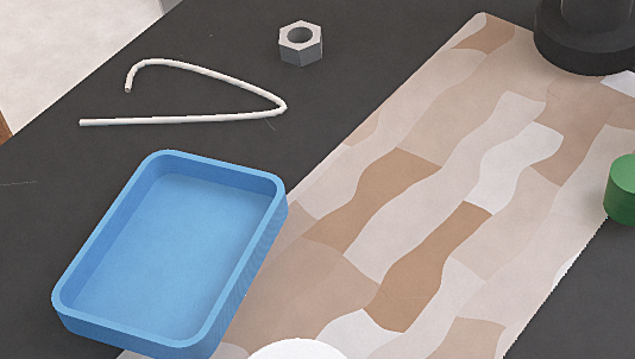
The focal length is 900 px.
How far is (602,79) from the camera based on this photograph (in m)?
0.79

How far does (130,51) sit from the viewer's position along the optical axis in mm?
885

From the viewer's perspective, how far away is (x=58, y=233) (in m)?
0.74

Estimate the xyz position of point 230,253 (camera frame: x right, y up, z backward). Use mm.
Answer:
(-68, -58, -700)

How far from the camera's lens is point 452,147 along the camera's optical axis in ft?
2.48

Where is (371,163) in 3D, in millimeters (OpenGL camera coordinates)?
(45, 14, -753)

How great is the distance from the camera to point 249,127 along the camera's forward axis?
79.9cm

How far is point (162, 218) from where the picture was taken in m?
0.73

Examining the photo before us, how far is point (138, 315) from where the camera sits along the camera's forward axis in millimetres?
670

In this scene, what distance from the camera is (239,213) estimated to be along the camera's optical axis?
2.385 ft
